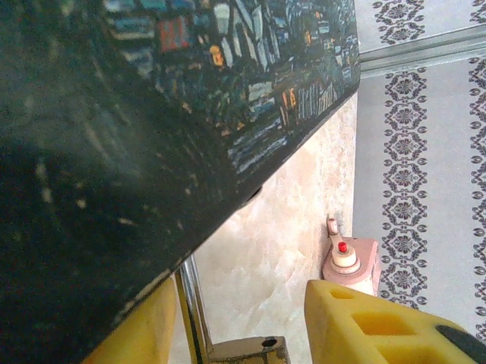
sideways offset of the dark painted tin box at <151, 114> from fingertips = 1.5cm to the left.
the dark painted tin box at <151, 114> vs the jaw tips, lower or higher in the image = Higher.
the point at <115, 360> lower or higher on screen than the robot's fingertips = Lower.
